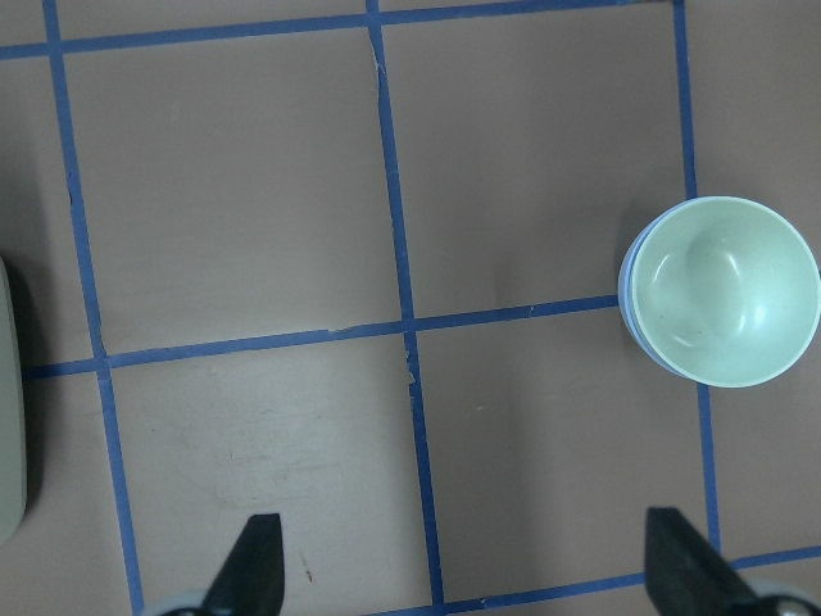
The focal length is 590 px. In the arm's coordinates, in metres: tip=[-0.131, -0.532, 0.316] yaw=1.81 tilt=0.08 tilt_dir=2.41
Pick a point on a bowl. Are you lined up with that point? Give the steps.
Bowl: pixel (720, 282)
Going straight down, the gripper lands at: (404, 357)
Error right in the image ≈ 0.255 m
Error up in the image ≈ 0.056 m
Image right, in the arm's axes = (cos(yaw), sin(yaw)) = (cos(1.81), sin(1.81)) = (-0.237, 0.972)
Image up, in the arm's axes = (-sin(yaw), cos(yaw)) = (-0.972, -0.237)
Move = error right × image right + error up × image up = 0.255 × (-0.237, 0.972) + 0.056 × (-0.972, -0.237) = (-0.115, 0.235) m
Target = tip + move = (-0.131, -0.532) + (-0.115, 0.235) = (-0.246, -0.297) m
Length of the move = √((-0.115)² + 0.235²) = 0.262 m
Lined up (within 0.02 m)? 0.262 ≥ 0.02, so no
